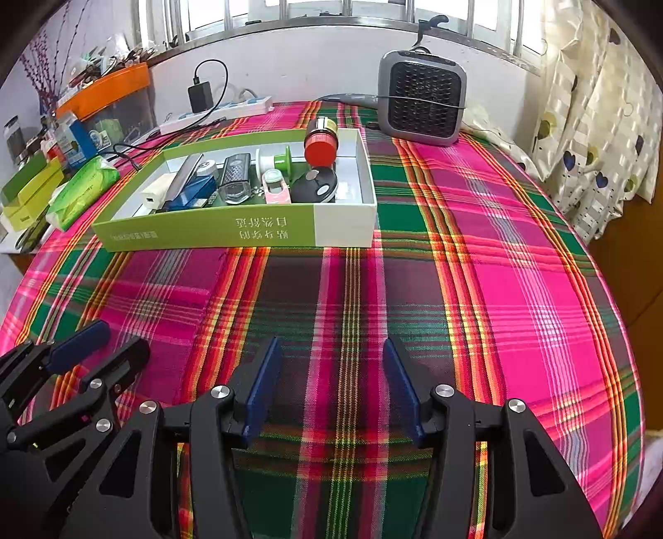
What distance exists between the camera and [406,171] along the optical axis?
0.794ft

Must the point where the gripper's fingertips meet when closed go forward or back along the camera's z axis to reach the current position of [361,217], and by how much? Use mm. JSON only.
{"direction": "forward", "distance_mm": 20}

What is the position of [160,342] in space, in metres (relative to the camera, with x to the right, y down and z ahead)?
(-0.100, 0.038, 0.124)

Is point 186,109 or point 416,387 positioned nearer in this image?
point 416,387

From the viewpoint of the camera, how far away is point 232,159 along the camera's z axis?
0.216 m

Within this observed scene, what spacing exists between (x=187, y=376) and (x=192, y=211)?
10.0 cm

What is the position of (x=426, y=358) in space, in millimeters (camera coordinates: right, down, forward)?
(50, 41, 120)

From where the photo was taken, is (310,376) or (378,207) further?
(378,207)

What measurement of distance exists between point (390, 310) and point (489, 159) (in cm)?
31.7

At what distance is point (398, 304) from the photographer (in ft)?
0.466

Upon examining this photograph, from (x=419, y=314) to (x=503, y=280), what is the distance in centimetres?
7.6

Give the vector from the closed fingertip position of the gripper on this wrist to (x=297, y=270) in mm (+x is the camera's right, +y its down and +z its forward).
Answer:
(-21, -41, 29)

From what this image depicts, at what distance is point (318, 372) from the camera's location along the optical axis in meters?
0.118

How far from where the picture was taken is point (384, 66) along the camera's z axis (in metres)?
0.232

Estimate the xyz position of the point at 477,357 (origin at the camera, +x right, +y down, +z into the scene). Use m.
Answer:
(0.081, 0.043, 0.118)

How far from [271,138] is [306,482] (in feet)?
0.944

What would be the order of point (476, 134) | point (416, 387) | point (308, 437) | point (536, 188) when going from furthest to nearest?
1. point (476, 134)
2. point (536, 188)
3. point (308, 437)
4. point (416, 387)

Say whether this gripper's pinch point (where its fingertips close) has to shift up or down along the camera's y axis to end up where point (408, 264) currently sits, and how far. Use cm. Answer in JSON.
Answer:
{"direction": "up", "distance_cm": 4.5}

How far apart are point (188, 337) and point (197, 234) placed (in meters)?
0.072

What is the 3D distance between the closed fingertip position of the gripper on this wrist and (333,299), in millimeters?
29

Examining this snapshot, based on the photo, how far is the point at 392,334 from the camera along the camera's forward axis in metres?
0.130

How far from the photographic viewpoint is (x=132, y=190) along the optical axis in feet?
0.647

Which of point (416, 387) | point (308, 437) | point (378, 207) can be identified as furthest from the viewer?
point (378, 207)

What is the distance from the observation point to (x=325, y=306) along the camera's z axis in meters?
0.142

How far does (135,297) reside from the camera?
0.144 metres

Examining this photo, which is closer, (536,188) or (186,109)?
(536,188)

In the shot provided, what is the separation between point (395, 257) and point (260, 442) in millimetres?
134
